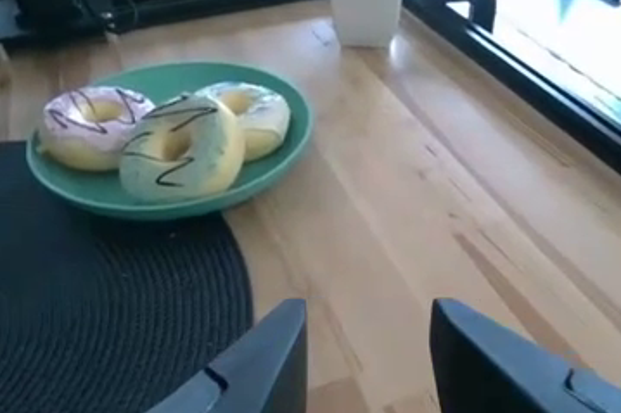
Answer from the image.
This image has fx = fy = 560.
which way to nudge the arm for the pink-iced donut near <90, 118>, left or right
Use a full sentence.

To reach the pink-iced donut near <90, 118>, the hand has to go left.

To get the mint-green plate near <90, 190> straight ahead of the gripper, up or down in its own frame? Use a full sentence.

In the end effector's frame, pointing straight at the mint-green plate near <90, 190> requires the gripper to move down.

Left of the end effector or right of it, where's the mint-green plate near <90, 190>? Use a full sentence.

Relative to my fingers, the mint-green plate near <90, 190> is on my left.

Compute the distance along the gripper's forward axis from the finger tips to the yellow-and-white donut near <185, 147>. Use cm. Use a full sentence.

Looking down the gripper's axis, the fingertips are behind the yellow-and-white donut near <185, 147> by 25.7 centimeters.

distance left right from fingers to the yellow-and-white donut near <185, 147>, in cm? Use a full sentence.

The lateral offset of the yellow-and-white donut near <185, 147> from the gripper fingertips is 9.9 centimeters to the left.

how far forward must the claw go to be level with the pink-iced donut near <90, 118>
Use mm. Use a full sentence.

The approach depth from the fingertips to the pink-iced donut near <90, 118> is about 300 millimeters.

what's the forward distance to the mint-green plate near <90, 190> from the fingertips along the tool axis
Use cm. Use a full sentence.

In the pointing direction, the distance still to close between the jaws and the mint-green plate near <90, 190> is 25.6 centimeters.

